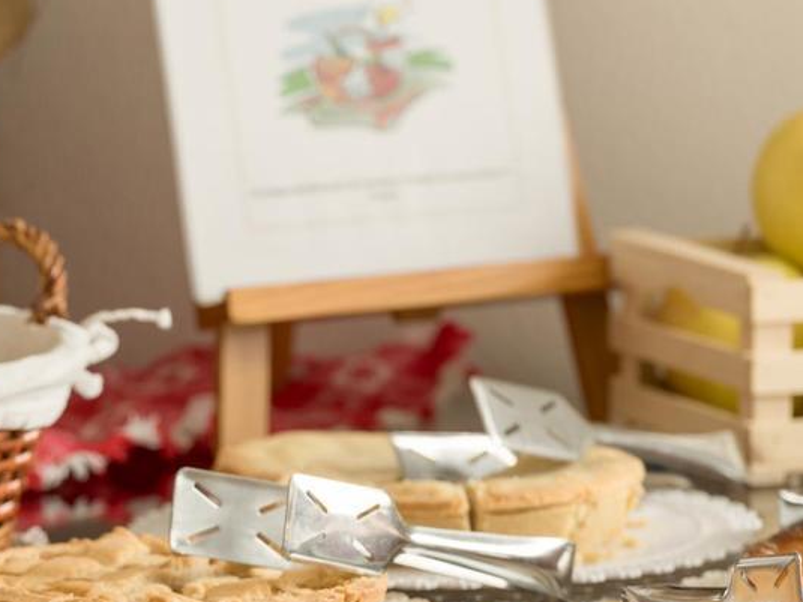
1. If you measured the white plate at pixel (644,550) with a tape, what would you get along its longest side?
0.40 metres.
